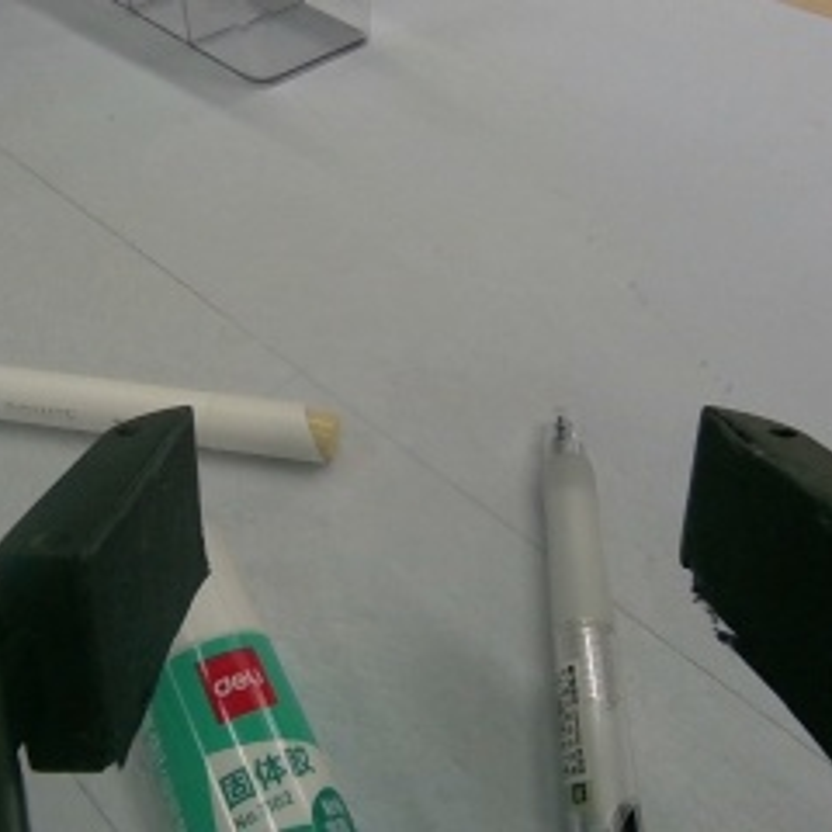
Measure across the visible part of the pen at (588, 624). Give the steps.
Physical size ≈ 1.1 cm
Opposite edges: (552, 629), (611, 622)
Size in the image = sqrt((611 - 552)^2 + (629 - 622)^2) = 59 px
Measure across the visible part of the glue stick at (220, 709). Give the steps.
Physical size ≈ 2.3 cm
Opposite edges: (147, 745), (284, 679)
Size in the image = sqrt((284 - 147)^2 + (745 - 679)^2) = 152 px
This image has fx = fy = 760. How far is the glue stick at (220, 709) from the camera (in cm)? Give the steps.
Distance = focal length * physical size / size in the image = 760 * 2.3 / 152 = 11.5 cm
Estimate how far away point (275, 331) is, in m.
0.198
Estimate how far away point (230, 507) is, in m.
0.164
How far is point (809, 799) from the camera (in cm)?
13.2
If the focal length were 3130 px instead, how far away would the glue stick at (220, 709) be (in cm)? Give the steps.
Distance = focal length * physical size / size in the image = 3130 * 2.3 / 152 = 47.4 cm
